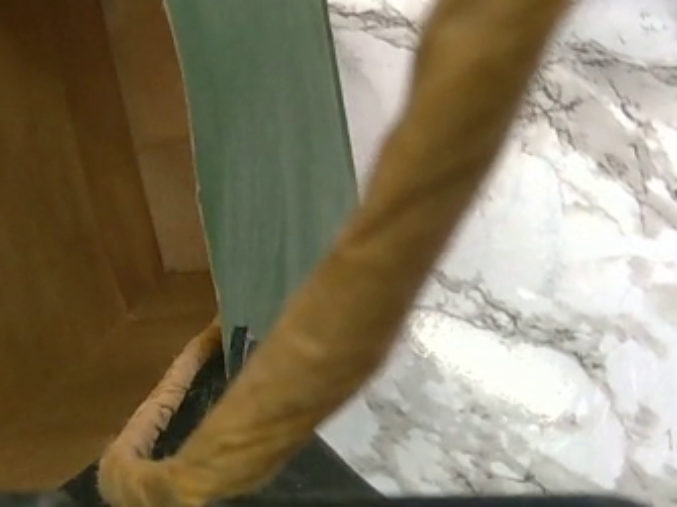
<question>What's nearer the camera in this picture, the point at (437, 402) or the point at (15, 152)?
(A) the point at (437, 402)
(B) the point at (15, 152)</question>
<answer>(B) the point at (15, 152)</answer>
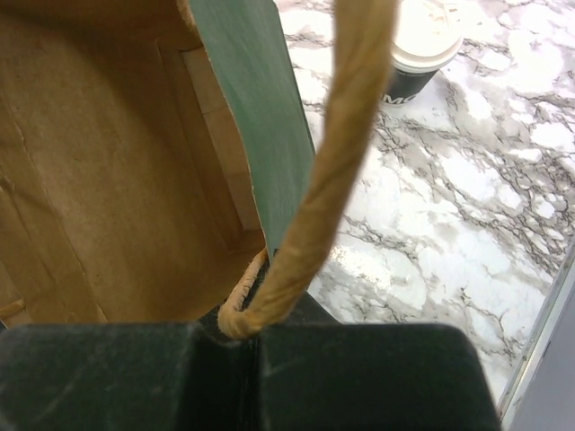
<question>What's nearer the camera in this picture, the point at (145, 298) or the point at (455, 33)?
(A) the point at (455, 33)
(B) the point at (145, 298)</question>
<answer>(B) the point at (145, 298)</answer>
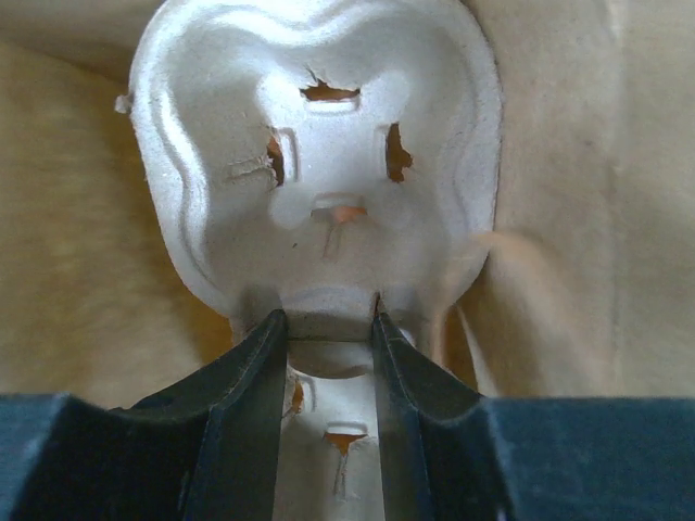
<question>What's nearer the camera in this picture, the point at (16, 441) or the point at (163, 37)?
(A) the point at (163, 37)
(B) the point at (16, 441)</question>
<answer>(B) the point at (16, 441)</answer>
